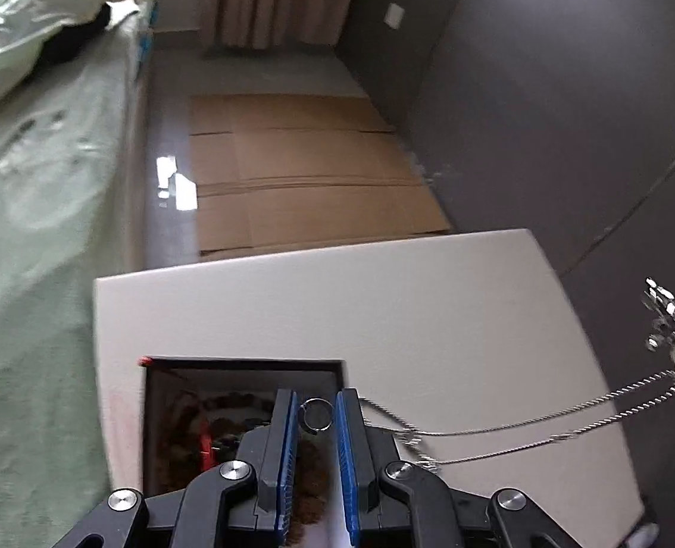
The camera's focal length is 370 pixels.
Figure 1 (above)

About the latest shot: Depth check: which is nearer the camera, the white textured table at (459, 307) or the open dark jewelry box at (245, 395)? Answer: open dark jewelry box
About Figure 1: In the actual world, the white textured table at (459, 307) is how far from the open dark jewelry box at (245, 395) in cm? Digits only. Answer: 19.3
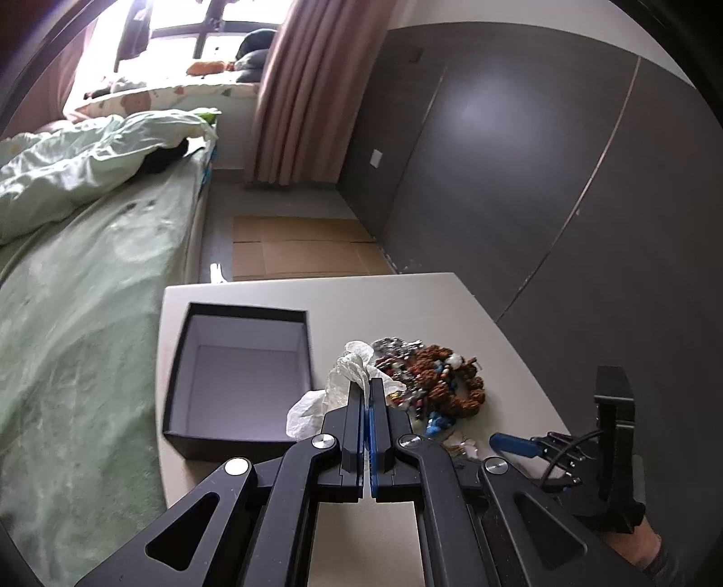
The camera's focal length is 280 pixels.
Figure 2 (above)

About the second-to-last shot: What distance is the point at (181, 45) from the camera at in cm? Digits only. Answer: 127.1
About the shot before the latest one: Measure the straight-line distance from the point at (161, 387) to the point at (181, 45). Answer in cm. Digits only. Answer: 164.1
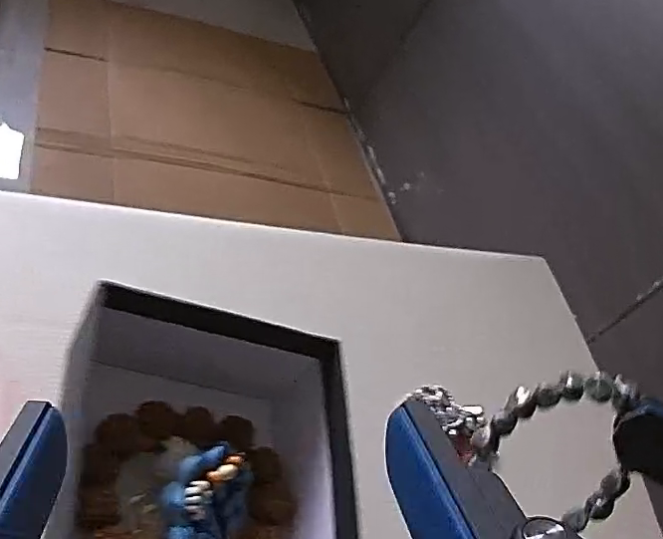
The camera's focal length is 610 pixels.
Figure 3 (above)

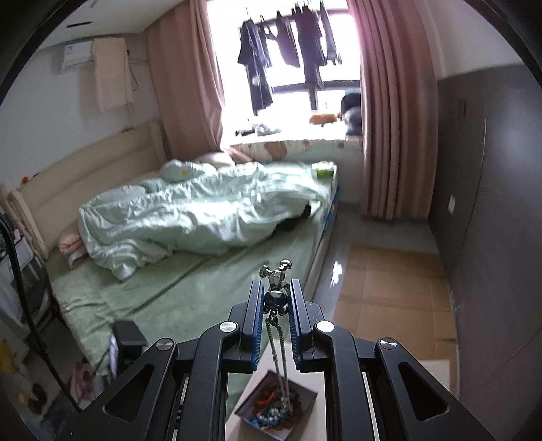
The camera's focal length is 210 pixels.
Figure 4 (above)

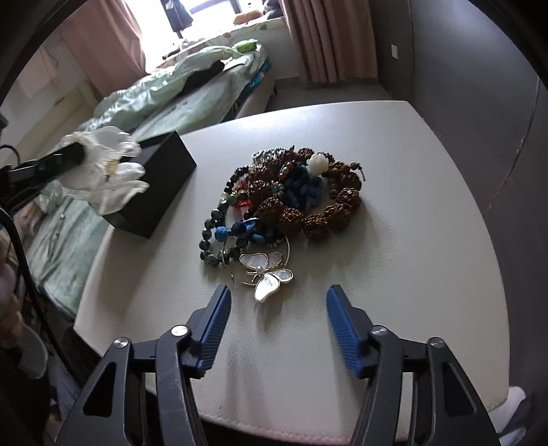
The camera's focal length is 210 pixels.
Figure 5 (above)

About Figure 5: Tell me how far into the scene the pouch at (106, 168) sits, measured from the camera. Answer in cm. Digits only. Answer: 11.5
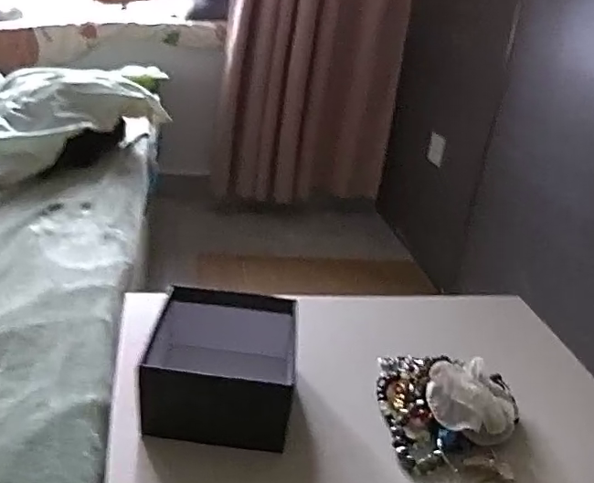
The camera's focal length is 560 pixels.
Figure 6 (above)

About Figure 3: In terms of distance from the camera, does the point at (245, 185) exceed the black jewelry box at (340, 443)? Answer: yes
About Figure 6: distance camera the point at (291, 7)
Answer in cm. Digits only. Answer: 170.3
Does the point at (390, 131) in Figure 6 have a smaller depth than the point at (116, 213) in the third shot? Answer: no
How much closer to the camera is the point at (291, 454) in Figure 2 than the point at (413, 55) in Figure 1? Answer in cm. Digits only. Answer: 96.8
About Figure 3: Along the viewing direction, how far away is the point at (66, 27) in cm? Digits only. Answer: 108.1
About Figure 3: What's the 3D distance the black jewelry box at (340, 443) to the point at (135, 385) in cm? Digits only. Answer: 9.3
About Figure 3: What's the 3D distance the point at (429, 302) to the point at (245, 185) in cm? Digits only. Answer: 71.6
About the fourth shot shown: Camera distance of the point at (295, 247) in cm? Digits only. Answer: 74.6
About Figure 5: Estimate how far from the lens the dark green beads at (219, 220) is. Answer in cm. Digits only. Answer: 18.1
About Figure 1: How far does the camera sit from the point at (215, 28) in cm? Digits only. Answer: 117.9
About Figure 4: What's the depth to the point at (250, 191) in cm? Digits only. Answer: 110.5
